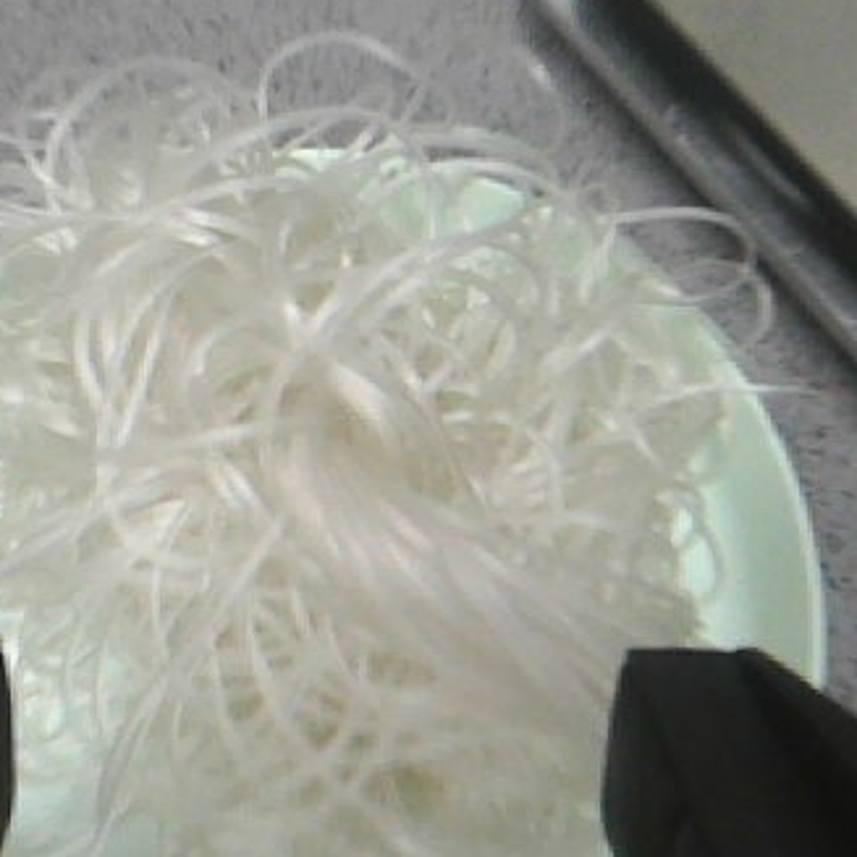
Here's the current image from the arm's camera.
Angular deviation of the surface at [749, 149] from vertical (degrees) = 9°
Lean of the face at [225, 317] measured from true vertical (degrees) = 80°
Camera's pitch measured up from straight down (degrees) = 28°
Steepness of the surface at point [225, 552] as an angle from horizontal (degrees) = 47°
